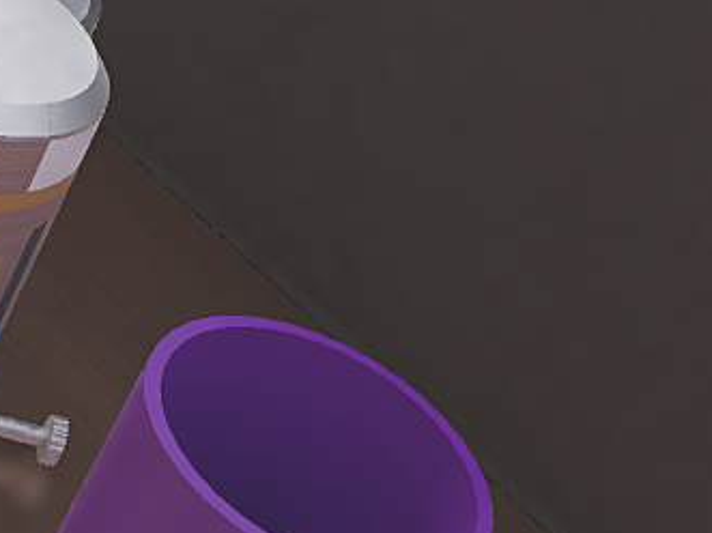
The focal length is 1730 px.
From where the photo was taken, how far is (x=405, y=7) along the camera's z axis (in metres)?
0.411

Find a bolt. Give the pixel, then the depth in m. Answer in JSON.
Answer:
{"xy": [22, 433], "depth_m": 0.407}

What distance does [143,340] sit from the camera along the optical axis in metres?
0.474

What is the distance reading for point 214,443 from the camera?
1.104ft

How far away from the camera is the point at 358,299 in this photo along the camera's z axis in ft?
1.639

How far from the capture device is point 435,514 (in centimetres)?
32.1

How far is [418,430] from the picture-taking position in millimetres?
326

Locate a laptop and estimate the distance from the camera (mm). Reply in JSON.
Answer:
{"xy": [525, 121], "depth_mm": 401}
